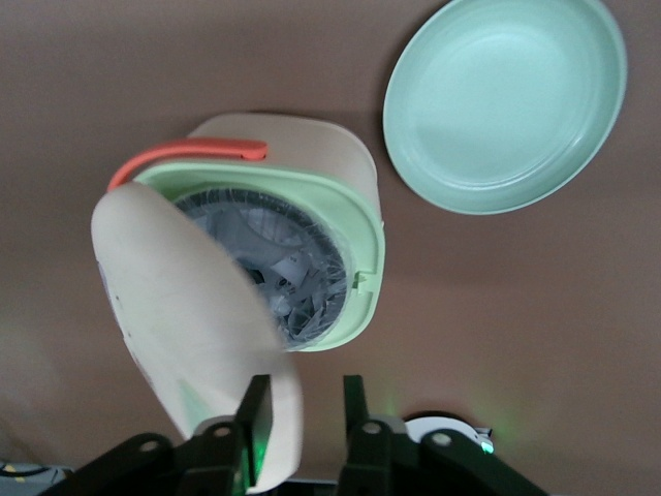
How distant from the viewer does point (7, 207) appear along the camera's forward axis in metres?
0.47

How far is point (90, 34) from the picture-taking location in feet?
1.17

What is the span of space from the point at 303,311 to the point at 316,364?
1.014 ft

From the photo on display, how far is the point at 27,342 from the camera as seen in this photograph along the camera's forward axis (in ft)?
1.98

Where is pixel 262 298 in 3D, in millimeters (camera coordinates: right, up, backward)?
(-56, -38, -307)

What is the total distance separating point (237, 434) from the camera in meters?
0.11

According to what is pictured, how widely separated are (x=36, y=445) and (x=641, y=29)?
3.665 ft

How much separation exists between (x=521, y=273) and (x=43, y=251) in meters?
0.59

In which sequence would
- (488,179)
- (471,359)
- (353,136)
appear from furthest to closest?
(471,359) > (488,179) > (353,136)

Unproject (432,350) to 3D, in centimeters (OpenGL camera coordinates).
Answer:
(13.5, -14.2, -55.2)

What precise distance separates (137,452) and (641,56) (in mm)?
446

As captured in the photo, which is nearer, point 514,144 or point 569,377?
point 514,144

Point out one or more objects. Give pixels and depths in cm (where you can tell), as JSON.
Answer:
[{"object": "coral-orange band", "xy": [191, 151]}, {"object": "raised lid", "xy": [191, 321], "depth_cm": 17.5}, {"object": "trash can", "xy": [310, 197], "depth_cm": 24.9}, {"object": "grey inner pot", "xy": [279, 259], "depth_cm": 28.4}]

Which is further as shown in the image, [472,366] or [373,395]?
[373,395]

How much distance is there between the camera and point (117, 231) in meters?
0.19

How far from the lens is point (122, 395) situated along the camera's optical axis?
66.5 cm

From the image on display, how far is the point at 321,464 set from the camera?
0.75 metres

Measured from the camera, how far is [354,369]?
1.925 feet
